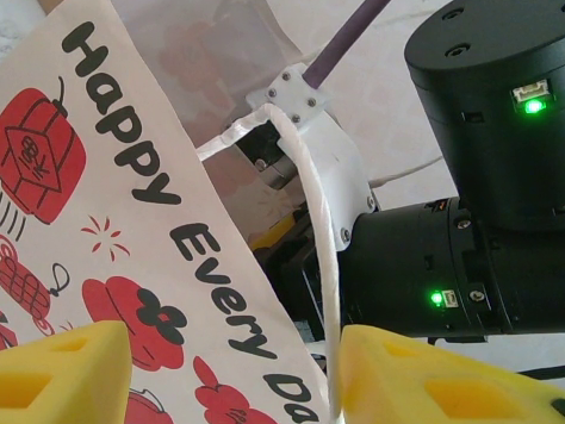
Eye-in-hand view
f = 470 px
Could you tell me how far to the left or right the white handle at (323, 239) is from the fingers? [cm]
right: 2.6 cm
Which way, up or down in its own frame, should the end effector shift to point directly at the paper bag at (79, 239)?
down
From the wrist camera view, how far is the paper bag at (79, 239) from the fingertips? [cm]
12.1 cm
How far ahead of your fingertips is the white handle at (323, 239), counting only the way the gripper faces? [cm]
4.9 cm
